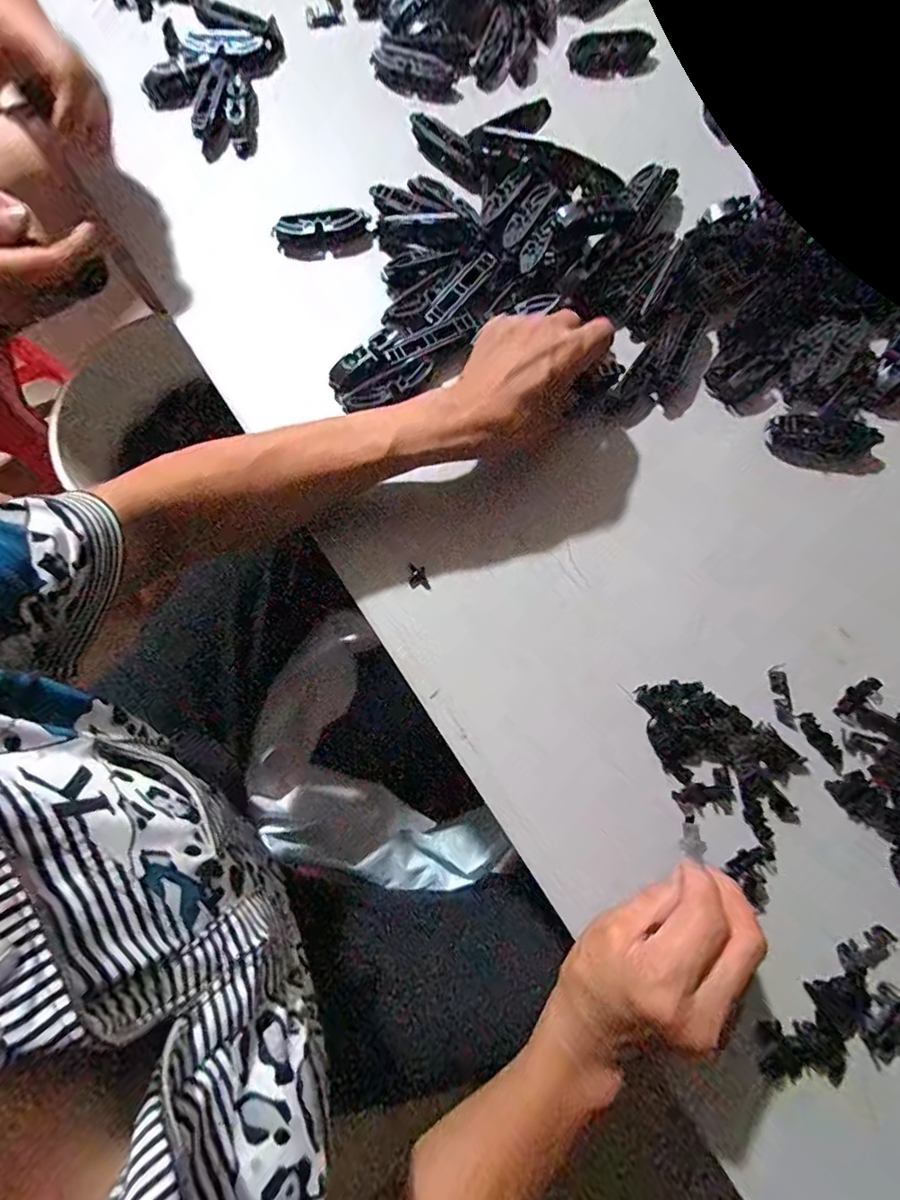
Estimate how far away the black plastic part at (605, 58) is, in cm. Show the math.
Edges: (565, 53), (655, 46)
True span ~ 8.6 cm
Span in pixels = sqrt((655 - 565)**2 + (53 - 46)**2) = 90 px
Focal length ~ 520 px
Distance = focal length * true span / span in pixels = 520 * 8.6 / 90 = 49.7 cm
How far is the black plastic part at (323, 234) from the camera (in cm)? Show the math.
Edges: (276, 242), (375, 228)
True span ~ 8.4 cm
Span in pixels = sqrt((375 - 276)**2 + (242 - 228)**2) = 100 px
Distance = focal length * true span / span in pixels = 520 * 8.4 / 100 = 43.7 cm
